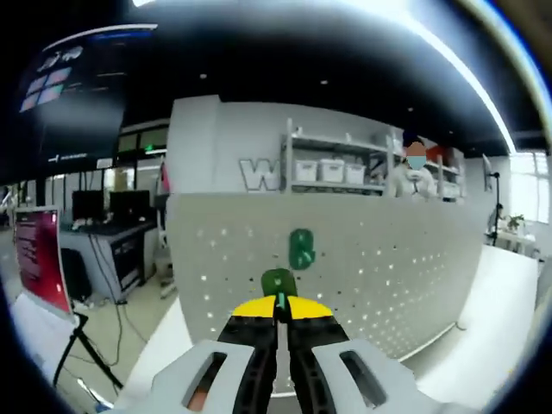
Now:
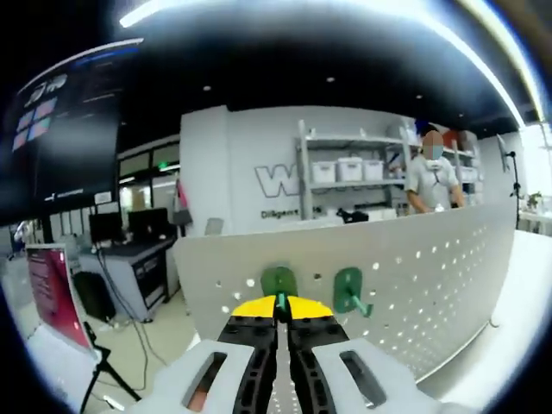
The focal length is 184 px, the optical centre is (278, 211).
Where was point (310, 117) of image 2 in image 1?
[298, 117]
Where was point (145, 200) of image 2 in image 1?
[127, 182]
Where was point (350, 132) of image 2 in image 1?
[336, 135]
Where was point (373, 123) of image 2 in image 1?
[359, 130]
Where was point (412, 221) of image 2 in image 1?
[358, 198]
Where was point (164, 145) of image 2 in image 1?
[153, 127]
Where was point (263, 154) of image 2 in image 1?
[248, 147]
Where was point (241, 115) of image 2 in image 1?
[231, 106]
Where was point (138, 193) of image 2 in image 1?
[121, 174]
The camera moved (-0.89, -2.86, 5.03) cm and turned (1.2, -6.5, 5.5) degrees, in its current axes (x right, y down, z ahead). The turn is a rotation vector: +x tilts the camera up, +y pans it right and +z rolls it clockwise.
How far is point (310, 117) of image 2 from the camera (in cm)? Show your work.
Same point in image 1: (298, 117)
Lens distortion: too large to triangulate
Estimated depth ≈ 257.2 cm
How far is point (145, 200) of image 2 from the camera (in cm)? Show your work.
Same point in image 1: (127, 182)
Lens distortion: too large to triangulate
Estimated depth ≈ 294.4 cm
